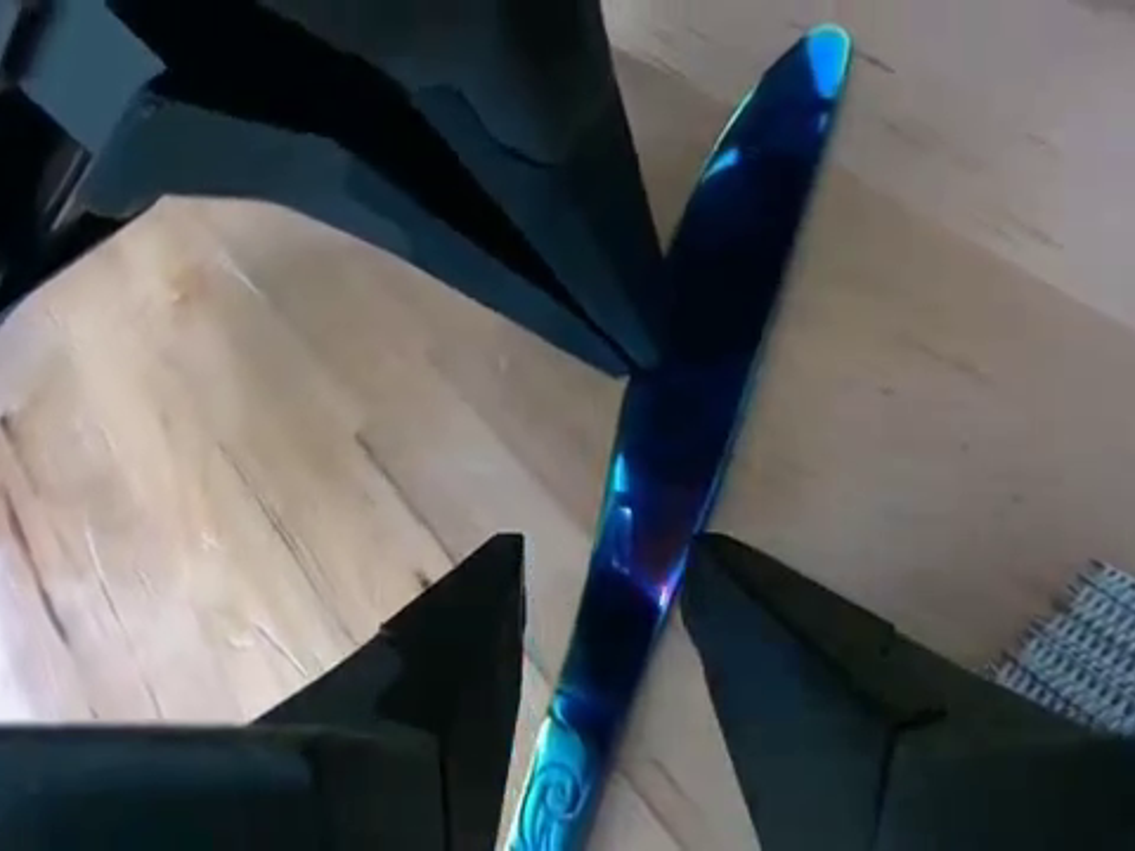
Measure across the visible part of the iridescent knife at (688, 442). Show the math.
True size ~ 1.5 cm
Endpoints: (620, 421), (727, 454)
Size in the image = sqrt((727 - 620)**2 + (454 - 421)**2) = 112 px
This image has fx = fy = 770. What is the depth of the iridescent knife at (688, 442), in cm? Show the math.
Depth = focal length * true size / size in the image = 770 * 1.5 / 112 = 10.3 cm
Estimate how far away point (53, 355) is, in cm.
19.4
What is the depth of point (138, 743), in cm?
3.5
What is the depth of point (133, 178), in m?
0.096
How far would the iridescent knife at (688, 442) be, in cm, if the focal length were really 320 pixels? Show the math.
Depth = focal length * true size / size in the image = 320 * 1.5 / 112 = 4.3 cm
